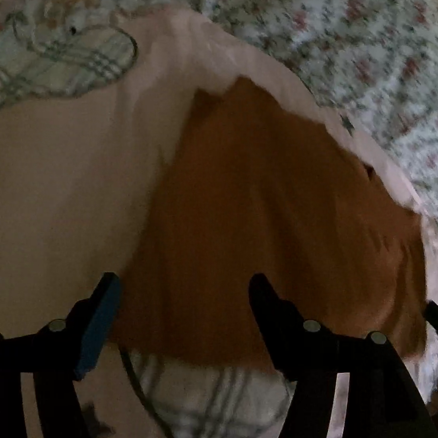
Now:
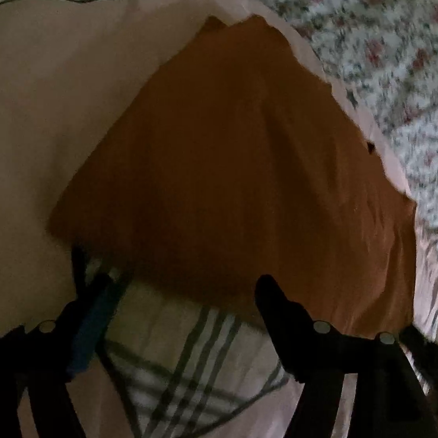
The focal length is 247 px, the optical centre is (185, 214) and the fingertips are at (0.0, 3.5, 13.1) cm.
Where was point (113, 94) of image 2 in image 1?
[126, 206]
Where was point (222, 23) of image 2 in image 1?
[212, 96]
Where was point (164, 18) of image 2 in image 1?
[156, 103]
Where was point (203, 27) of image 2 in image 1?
[194, 103]
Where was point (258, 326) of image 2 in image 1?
[265, 372]
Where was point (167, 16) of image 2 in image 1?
[158, 98]
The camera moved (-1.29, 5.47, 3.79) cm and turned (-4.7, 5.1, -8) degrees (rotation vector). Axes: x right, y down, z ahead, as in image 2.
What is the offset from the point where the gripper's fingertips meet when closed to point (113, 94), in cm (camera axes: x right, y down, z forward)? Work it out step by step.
Match in image 1: (126, 206)
Lens distortion: too large to triangulate
Depth by eye ≈ 14.6 cm
Right of the camera ≈ -4.8 cm
Down from the camera ≈ -8.0 cm
Offset = (right, down, depth) - fingertips = (-4.8, -8.0, 14.6) - (0.0, 3.5, 13.1) = (-4.8, -11.5, 1.5) cm
Would closing now pinch that exact spot? no
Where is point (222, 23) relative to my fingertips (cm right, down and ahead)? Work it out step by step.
Match in image 1: (212, 96)
Lens distortion: too large to triangulate
Depth by eye ≈ 21.0 cm
Right of the camera ≈ 4.1 cm
Down from the camera ≈ -21.1 cm
Offset = (right, down, depth) - fingertips = (4.1, -21.1, 21.0) - (0.0, 3.5, 13.1) = (4.1, -24.6, 7.9) cm
Would closing now pinch that exact spot? no
